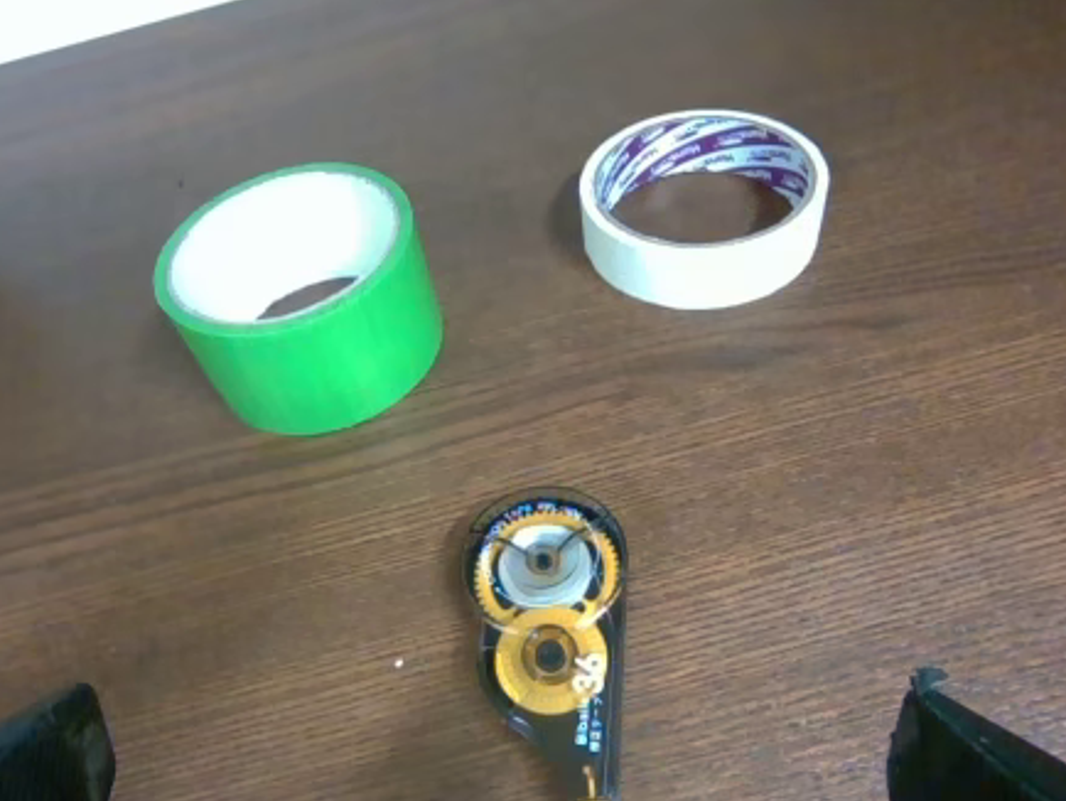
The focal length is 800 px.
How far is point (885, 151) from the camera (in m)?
0.331
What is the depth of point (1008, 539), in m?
0.219
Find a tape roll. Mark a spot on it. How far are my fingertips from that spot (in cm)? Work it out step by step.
Where the fingertips would meet: pixel (499, 727), depth ~ 9.5 cm
Tape roll: pixel (308, 367), depth ~ 25.5 cm
Ahead = object depth - fingertip depth = 25.5 - 9.5 = 16.0 cm
Right of the fingertips ~ -6.1 cm
Down from the fingertips ~ -5.6 cm
Total distance = sqrt(ahead**2 + right**2 + down**2) = sqrt(16.0**2 + (-6.1)**2 + (-5.6)**2) = 18.0 cm
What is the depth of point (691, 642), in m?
0.215
